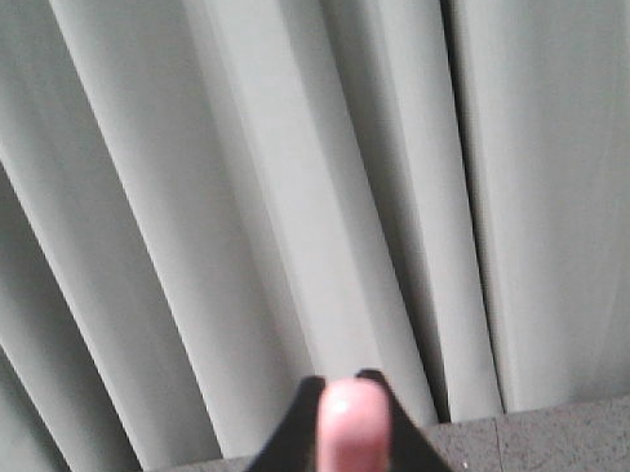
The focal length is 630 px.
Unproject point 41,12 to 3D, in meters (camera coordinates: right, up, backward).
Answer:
(-0.195, 0.160, -0.470)

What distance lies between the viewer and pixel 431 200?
0.439m

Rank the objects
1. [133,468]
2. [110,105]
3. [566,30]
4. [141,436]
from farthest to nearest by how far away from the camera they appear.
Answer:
1. [133,468]
2. [141,436]
3. [110,105]
4. [566,30]

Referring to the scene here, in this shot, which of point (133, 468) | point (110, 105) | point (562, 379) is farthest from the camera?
point (133, 468)

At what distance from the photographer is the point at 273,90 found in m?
0.431

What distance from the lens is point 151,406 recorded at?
55.4cm

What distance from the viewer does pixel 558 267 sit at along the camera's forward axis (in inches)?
17.81

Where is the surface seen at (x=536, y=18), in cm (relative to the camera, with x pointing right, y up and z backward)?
(13.9, 13.7, -40.0)

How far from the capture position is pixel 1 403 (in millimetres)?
569

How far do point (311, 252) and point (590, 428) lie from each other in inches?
9.16

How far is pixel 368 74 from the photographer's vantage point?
0.447 meters

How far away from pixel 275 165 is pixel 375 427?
396 mm

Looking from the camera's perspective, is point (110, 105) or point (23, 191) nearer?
point (110, 105)

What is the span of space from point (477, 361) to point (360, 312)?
0.318 feet

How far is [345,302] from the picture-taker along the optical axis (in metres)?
0.475

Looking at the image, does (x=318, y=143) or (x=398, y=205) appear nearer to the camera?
(x=318, y=143)

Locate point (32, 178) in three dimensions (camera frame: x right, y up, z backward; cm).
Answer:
(-21.0, 4.3, -48.6)

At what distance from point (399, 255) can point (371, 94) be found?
4.85 inches

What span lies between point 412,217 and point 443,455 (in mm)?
175

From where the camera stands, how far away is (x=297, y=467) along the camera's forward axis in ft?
0.262

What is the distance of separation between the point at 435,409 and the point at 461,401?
30 mm

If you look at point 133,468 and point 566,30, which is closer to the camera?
point 566,30

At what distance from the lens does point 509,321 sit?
0.460 meters
